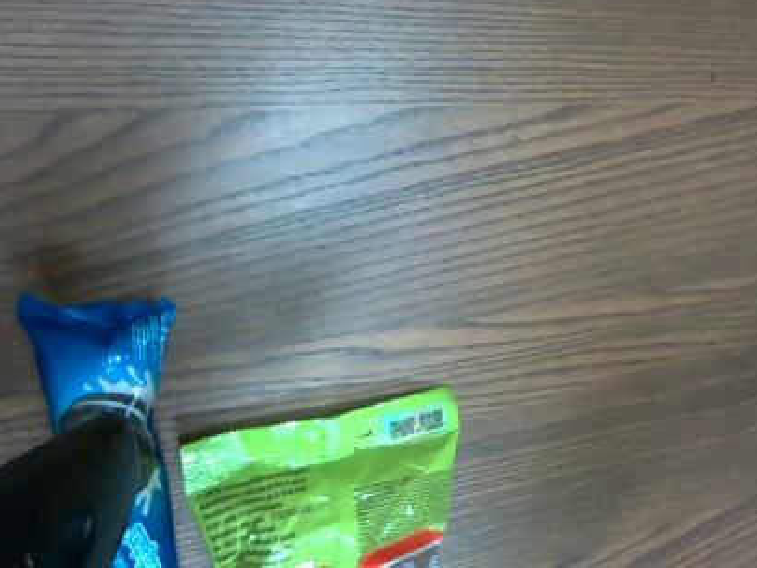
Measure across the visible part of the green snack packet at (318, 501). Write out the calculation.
Physical size ≈ 13.3 cm
Opposite edges: (199, 526), (452, 474)
Size in pixels = √((452 − 199)² + (526 − 474)²) = 258 px
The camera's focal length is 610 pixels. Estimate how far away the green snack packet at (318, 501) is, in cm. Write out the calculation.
Depth = focal length × physical size ÷ size in pixels = 610 × 13.3 ÷ 258 = 31.4 cm
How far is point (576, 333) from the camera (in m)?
0.37
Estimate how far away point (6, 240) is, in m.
0.26
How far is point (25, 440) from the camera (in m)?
0.27
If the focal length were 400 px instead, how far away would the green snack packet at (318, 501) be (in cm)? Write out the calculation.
Depth = focal length × physical size ÷ size in pixels = 400 × 13.3 ÷ 258 = 20.6 cm
